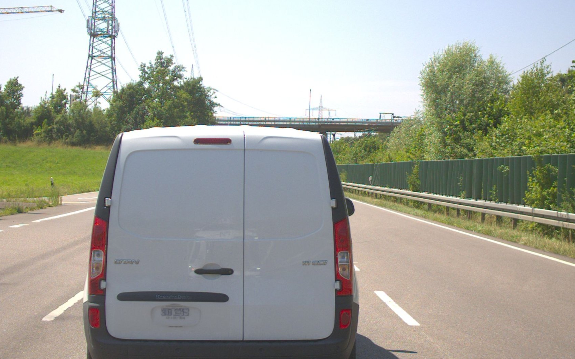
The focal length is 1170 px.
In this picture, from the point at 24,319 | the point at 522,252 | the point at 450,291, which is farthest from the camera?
the point at 522,252

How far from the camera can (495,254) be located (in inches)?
834

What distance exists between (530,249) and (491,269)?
5.16 meters

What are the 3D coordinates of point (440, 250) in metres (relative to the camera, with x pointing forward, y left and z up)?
(22.06, -2.89, -1.33)

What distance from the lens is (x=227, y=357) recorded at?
7013 mm

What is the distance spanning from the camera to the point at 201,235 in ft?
23.2

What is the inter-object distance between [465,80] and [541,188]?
28129mm

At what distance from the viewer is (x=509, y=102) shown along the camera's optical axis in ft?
167

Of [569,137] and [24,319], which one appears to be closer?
[24,319]

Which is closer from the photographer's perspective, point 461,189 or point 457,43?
point 461,189

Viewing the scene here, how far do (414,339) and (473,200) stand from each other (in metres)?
24.4

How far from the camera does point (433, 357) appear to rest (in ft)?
30.7

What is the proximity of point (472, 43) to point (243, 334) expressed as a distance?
4802cm

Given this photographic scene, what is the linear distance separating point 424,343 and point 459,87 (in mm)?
43391

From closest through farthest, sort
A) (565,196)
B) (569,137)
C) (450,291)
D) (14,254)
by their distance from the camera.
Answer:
(450,291) < (14,254) < (565,196) < (569,137)

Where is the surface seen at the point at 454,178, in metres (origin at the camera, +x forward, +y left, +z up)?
(39.90, -5.70, 0.02)

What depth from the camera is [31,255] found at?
63.5 feet

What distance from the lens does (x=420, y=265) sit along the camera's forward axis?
18.7 metres

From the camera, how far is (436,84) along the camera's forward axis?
53772 millimetres

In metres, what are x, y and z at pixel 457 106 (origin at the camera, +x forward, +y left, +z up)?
(53.86, -7.85, 3.36)

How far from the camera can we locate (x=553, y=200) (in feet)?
84.2

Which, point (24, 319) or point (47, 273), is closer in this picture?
point (24, 319)

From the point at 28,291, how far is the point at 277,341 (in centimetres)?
739
